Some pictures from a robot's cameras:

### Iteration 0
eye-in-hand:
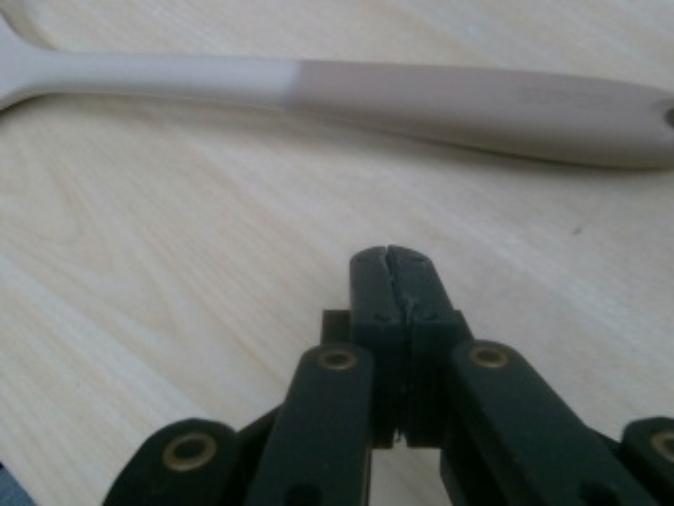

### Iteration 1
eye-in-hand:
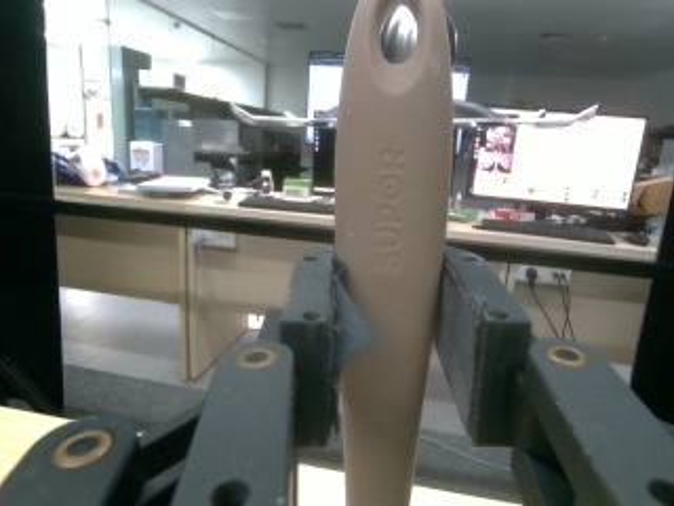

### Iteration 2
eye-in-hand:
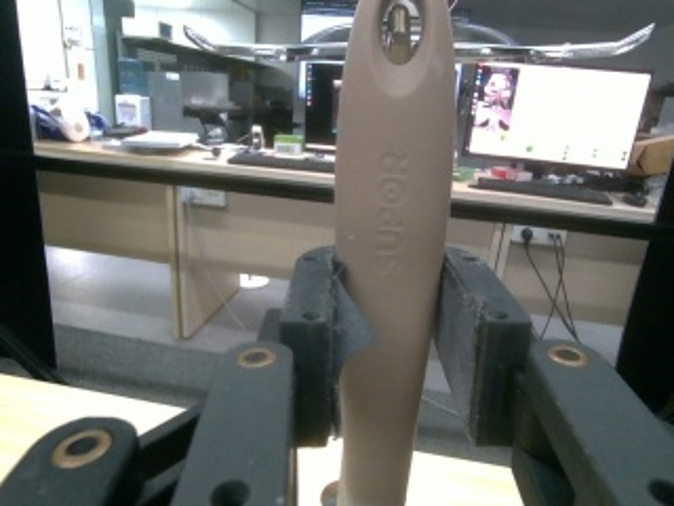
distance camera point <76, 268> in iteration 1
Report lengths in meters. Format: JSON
{"answer_m": 1.778}
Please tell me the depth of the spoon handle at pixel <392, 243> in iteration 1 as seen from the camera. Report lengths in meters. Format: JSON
{"answer_m": 0.095}
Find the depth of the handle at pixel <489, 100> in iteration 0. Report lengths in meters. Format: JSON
{"answer_m": 0.130}
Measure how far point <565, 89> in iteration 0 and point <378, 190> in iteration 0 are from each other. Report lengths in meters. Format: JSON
{"answer_m": 0.062}
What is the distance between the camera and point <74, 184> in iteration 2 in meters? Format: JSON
{"answer_m": 1.663}
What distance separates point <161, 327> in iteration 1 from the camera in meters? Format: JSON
{"answer_m": 2.313}
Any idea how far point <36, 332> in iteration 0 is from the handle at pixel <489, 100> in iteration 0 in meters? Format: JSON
{"answer_m": 0.163}
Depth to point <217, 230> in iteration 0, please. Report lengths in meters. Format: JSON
{"answer_m": 0.154}
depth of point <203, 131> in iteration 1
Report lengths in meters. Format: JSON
{"answer_m": 3.540}
